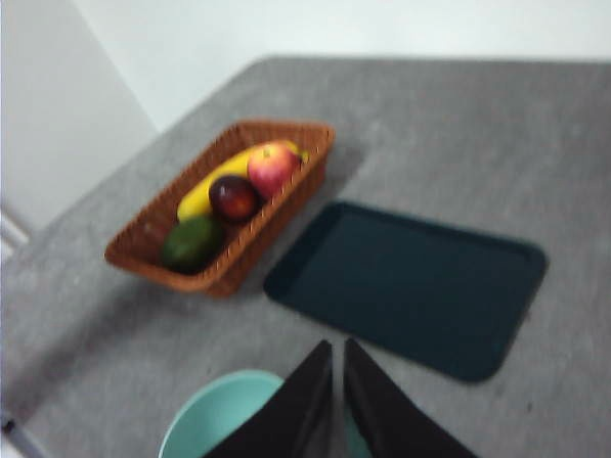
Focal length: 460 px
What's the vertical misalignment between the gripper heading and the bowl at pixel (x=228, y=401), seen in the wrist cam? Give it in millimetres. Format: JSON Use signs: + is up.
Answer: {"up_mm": -196}
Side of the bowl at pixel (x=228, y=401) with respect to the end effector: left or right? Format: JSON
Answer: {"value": "left"}
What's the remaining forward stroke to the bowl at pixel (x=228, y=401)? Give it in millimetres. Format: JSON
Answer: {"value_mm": 215}
